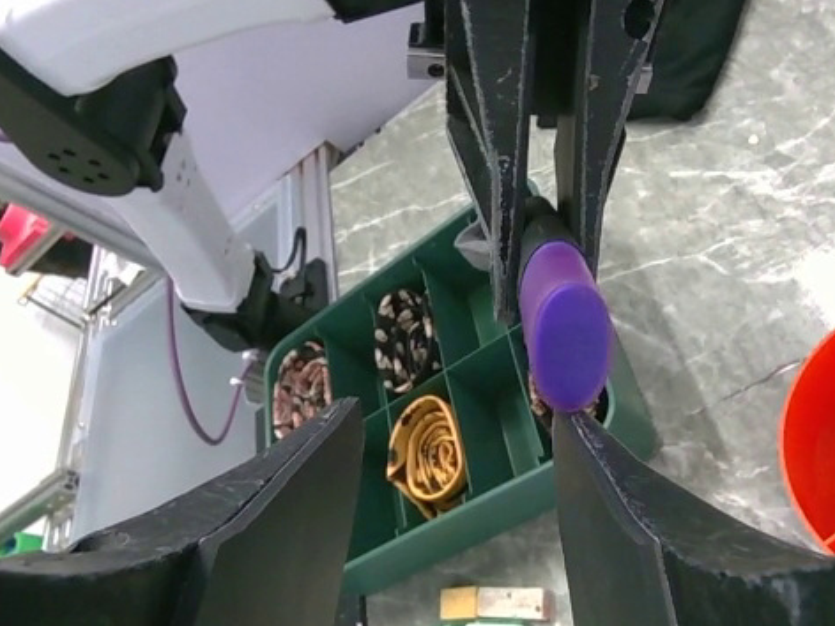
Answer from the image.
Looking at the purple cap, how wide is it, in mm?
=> Probably around 16 mm.
